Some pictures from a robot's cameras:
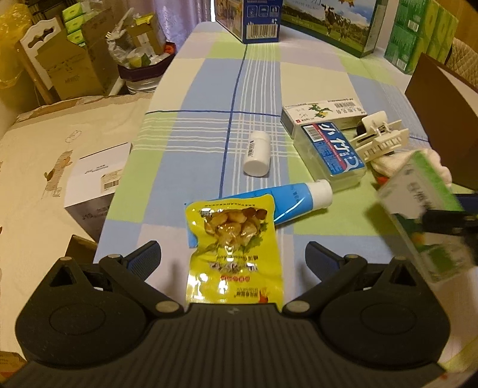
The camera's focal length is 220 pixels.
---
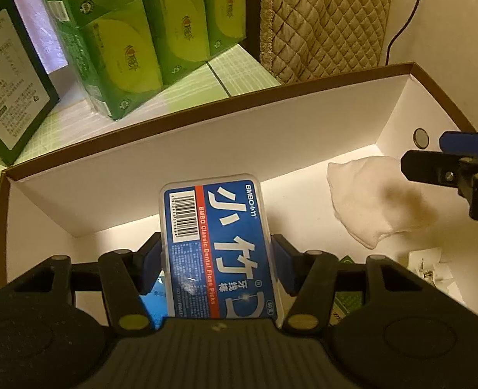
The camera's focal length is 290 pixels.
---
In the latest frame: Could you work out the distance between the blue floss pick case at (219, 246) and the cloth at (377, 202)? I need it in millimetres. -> 174 millimeters
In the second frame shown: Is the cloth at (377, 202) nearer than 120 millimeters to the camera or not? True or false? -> False
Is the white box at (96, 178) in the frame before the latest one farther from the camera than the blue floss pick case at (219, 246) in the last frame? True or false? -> True
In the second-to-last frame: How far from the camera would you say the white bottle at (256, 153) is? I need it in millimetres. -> 223 millimeters
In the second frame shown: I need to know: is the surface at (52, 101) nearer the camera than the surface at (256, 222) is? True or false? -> False
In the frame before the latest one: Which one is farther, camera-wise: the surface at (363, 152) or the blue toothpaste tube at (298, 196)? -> The surface at (363, 152)
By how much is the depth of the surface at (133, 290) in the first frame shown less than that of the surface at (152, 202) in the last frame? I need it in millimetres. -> 176 millimeters
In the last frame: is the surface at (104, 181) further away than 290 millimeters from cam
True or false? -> False
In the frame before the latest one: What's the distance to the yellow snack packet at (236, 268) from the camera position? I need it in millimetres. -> 170 millimeters
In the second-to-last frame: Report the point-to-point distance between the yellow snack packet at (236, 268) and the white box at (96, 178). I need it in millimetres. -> 297 millimeters
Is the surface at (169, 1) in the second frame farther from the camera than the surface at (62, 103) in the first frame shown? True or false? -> False
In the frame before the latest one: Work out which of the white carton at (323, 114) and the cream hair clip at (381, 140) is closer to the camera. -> The cream hair clip
